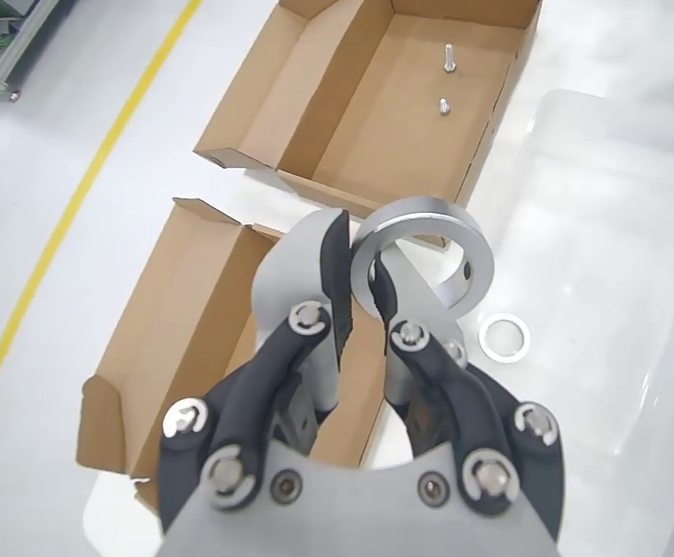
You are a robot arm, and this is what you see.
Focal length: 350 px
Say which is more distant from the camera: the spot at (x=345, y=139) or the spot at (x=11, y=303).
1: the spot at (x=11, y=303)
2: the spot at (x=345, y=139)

1

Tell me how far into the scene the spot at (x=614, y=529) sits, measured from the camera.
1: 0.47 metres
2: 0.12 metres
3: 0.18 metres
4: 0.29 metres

4

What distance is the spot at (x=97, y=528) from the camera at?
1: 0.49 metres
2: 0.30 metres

1

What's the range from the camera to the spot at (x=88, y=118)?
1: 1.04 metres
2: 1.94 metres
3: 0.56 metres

2

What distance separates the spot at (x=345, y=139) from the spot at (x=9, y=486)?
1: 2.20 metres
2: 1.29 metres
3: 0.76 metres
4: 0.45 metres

1

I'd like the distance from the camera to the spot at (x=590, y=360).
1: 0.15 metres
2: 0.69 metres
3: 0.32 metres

3

